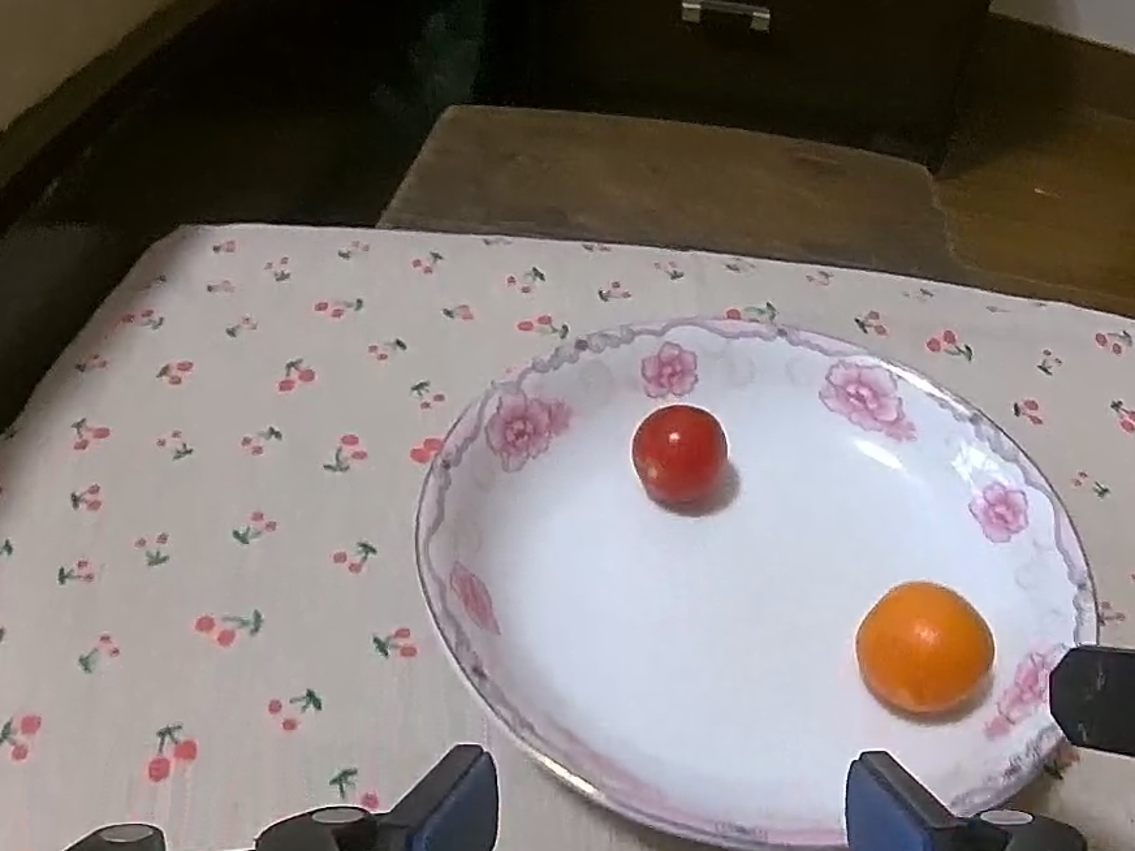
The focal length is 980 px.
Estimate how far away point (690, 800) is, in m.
0.22
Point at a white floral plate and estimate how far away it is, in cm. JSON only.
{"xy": [669, 657], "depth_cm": 25.8}
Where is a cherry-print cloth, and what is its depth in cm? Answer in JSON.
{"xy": [163, 610], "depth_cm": 24.8}
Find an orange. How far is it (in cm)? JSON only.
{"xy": [923, 646], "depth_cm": 24.1}
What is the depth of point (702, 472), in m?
0.29
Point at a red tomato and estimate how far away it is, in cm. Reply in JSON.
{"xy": [677, 452], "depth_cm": 28.2}
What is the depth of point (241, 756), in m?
0.23
